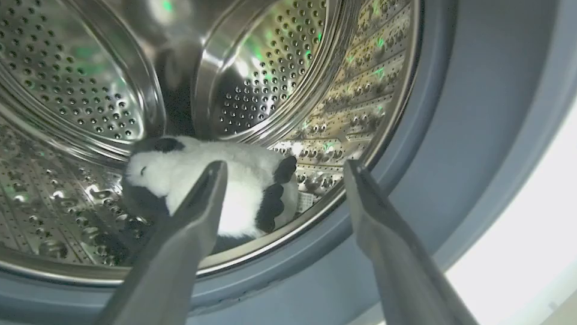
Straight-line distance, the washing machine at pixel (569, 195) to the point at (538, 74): 0.076 meters.
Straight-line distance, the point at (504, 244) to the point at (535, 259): 0.042 meters.
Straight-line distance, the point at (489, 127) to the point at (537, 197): 0.042 meters.
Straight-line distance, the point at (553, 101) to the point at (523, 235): 0.087 meters.
